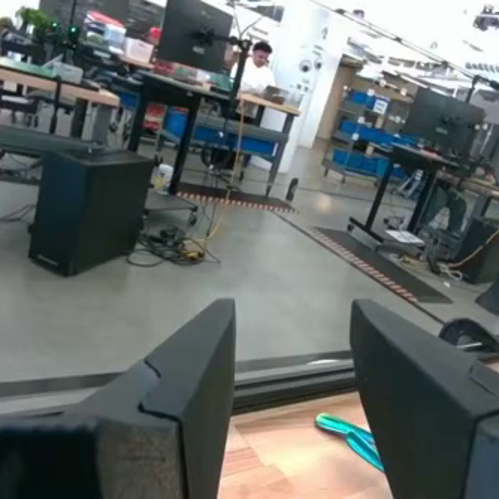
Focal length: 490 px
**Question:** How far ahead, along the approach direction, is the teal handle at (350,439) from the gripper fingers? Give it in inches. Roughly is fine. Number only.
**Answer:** 9

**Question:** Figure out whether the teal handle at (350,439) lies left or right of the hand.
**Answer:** right

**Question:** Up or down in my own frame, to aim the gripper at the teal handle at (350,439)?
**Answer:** down

